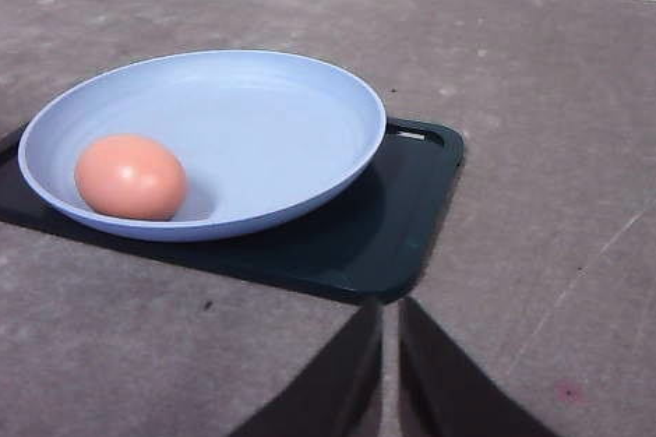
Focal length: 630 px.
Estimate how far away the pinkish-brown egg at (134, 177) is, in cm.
29.0
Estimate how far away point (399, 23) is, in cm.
59.7
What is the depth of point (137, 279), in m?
0.299
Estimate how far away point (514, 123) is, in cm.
44.0
